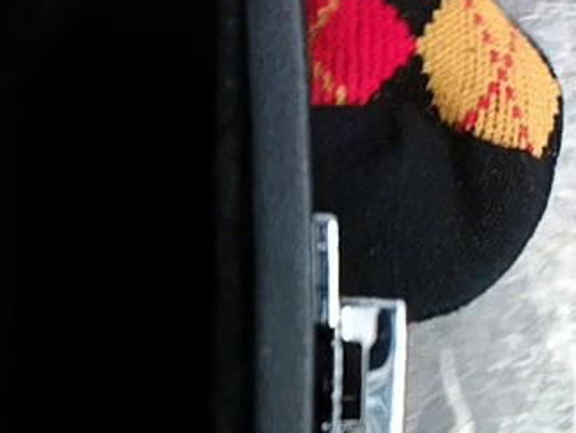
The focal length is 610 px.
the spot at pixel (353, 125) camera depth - 5 inches.
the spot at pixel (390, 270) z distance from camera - 5 inches.
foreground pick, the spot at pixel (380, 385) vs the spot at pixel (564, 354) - The spot at pixel (380, 385).
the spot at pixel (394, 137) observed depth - 5 inches.
